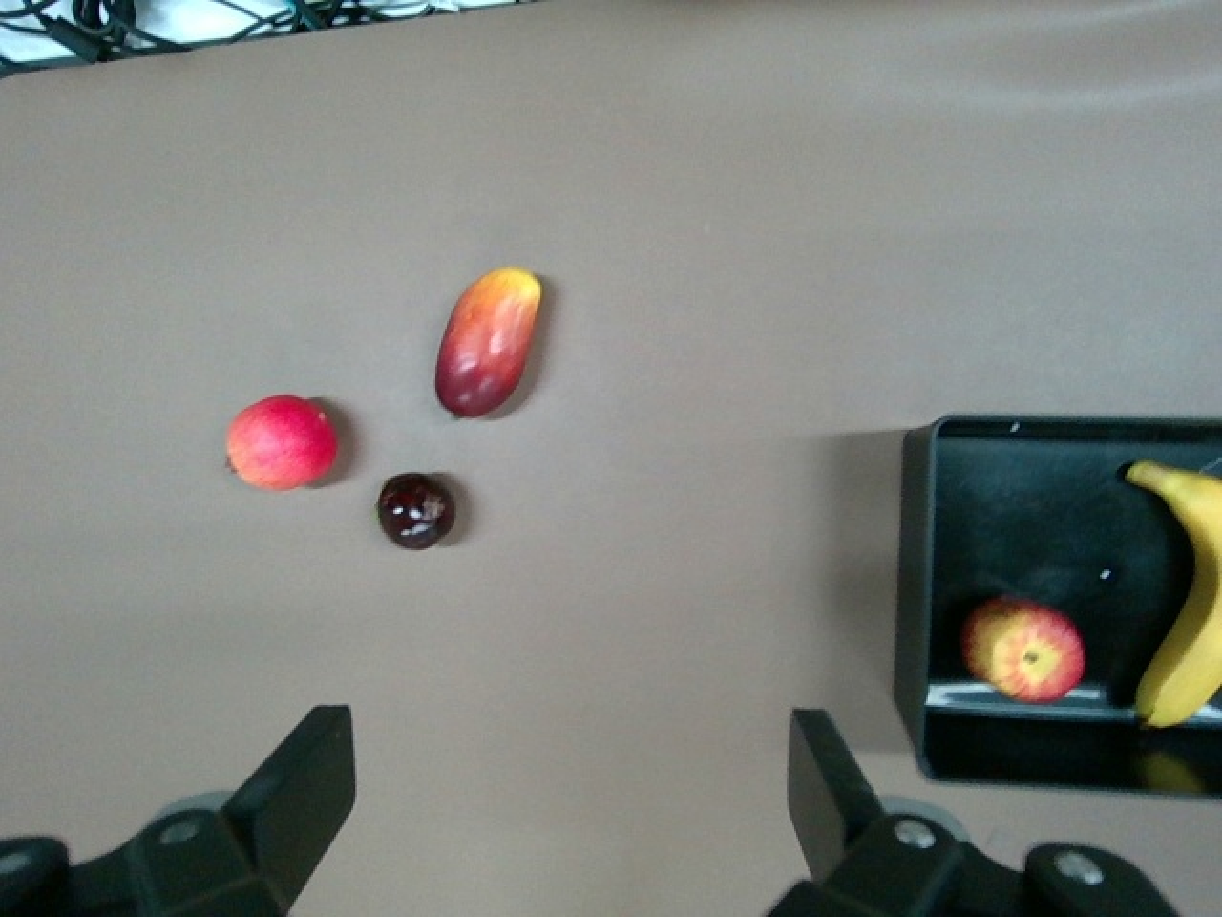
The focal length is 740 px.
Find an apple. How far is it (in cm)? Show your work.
Location: (1024, 650)
Endpoints: (1006, 694), (1040, 607)
Span in pixels = √((1040 − 1006)² + (694 − 607)²) = 93 px
Physical span ≈ 6.5 cm
Depth = focal length × physical span ÷ span in pixels = 740 × 6.5 ÷ 93 = 51.7 cm
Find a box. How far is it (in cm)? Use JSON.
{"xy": [915, 574], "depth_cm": 50.8}
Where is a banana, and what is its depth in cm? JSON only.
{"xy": [1192, 612], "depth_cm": 52.7}
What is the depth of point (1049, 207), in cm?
54.4
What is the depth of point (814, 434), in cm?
57.5
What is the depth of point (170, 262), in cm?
63.1
